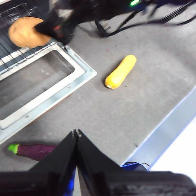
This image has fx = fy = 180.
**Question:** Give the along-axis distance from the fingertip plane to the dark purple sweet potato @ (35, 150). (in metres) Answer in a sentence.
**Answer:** In the gripper's forward direction, the gap from the tips to the dark purple sweet potato @ (35, 150) measures 0.216 m.

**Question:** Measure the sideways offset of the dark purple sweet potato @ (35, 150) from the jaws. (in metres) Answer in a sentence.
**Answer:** The side-to-side move that centers the gripper on the dark purple sweet potato @ (35, 150) is 0.084 m to the left.

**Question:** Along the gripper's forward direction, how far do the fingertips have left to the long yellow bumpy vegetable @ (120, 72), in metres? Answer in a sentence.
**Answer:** In the gripper's forward direction, the gap from the tips to the long yellow bumpy vegetable @ (120, 72) measures 0.386 m.

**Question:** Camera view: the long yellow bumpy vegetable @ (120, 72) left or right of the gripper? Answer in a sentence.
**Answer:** With the gripper as reference, the long yellow bumpy vegetable @ (120, 72) sits to the right.

